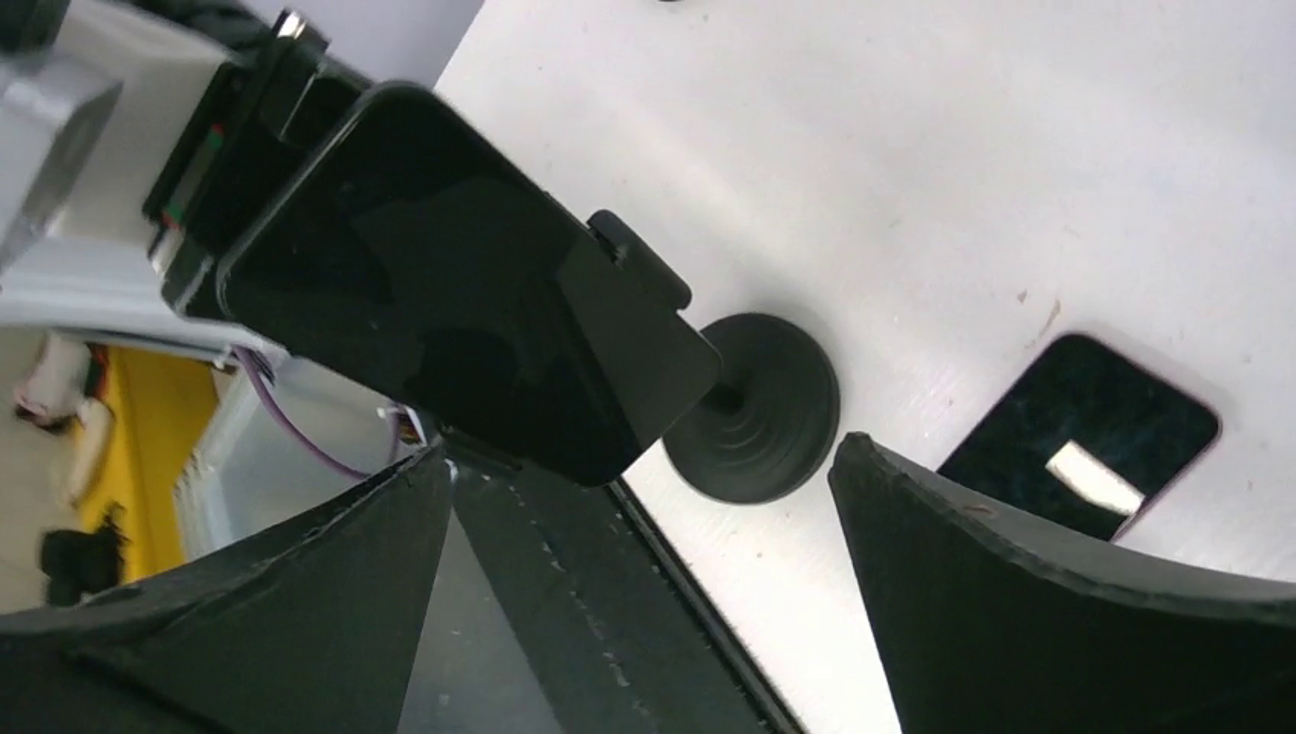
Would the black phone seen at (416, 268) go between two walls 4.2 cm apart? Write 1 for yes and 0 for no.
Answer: 0
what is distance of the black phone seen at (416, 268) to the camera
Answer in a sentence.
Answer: The black phone seen at (416, 268) sits 6.3 in from the camera.
